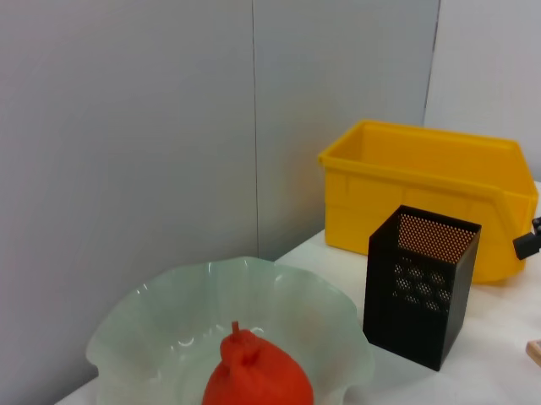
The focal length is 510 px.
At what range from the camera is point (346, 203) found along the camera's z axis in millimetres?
566

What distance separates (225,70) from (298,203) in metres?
0.224

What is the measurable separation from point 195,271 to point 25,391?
16.9 centimetres

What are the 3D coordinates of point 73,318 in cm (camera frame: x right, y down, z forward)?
(-16.3, 9.8, 44.5)

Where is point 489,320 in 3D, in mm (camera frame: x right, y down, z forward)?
(214, 110, 492)

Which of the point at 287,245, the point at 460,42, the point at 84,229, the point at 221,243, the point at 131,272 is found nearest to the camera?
the point at 84,229

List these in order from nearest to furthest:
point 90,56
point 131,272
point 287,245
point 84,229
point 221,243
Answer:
point 90,56 → point 84,229 → point 131,272 → point 221,243 → point 287,245

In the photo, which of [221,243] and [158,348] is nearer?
[158,348]

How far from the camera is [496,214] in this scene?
1.597 feet

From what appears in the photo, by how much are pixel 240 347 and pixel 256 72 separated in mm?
286

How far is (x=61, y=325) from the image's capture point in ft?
1.435

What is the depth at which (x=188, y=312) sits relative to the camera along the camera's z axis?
46.8 cm

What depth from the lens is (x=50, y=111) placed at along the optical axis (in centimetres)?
37.7

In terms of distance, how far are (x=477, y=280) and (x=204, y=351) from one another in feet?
0.948

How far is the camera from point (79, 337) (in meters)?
0.456

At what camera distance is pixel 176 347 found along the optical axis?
17.92 inches

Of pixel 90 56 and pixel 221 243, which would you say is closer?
pixel 90 56

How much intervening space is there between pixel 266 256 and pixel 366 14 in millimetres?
322

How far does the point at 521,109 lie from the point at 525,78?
0.152 feet

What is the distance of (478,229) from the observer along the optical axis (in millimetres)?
429

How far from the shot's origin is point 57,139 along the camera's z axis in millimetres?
388

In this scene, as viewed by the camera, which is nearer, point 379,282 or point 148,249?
point 379,282

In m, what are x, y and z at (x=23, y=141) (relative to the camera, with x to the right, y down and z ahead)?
(-0.171, -0.045, 0.369)
